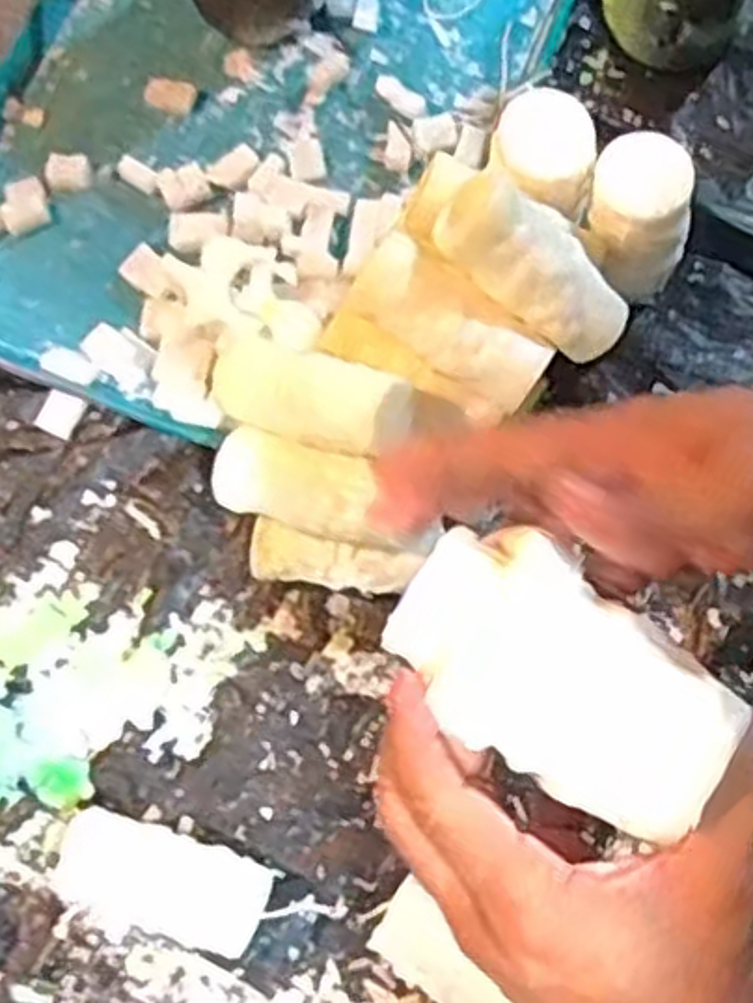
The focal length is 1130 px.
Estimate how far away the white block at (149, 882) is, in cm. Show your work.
Edges: (59, 846), (264, 916)
Physical span: about 12.4 cm
Span in pixels = sqrt((264 - 59)^2 + (916 - 846)^2) = 217 px
Distance from the camera = focal length * physical span / span in pixels = 1130 * 12.4 / 217 = 64.6 cm
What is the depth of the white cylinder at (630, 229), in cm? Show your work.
Edges: (665, 135), (628, 304)
Physical span: about 10.8 cm
Span in pixels = sqrt((665 - 628)^2 + (304 - 135)^2) = 173 px
Distance from the camera = focal length * physical span / span in pixels = 1130 * 10.8 / 173 = 70.5 cm
